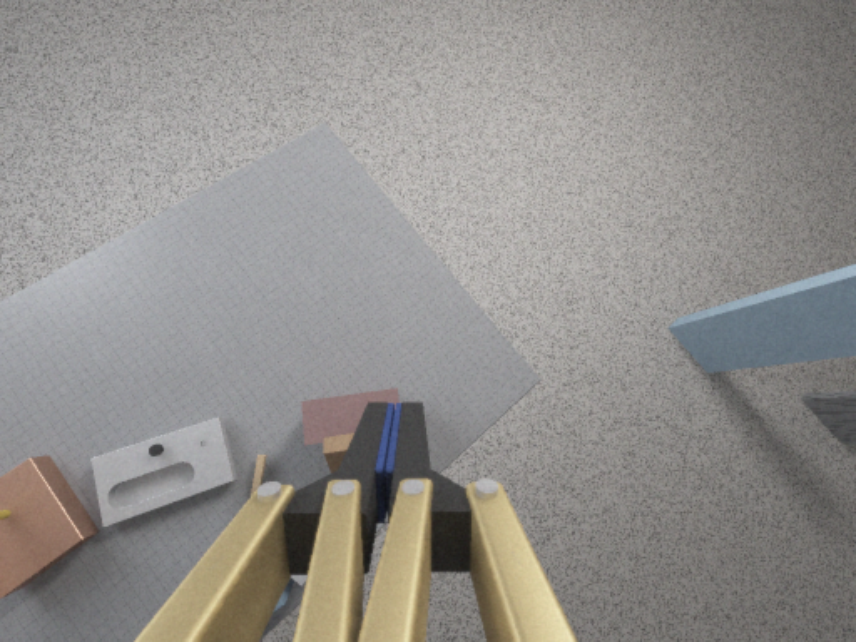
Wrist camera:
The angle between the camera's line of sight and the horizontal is 74°.
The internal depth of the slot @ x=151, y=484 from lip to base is 1.2 cm.
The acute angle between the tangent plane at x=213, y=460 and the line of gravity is 90°.
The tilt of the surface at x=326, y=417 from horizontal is 0°.
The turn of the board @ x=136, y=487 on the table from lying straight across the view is 19°.
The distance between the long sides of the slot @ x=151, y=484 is 2.8 cm.
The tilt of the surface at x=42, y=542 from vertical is 90°.
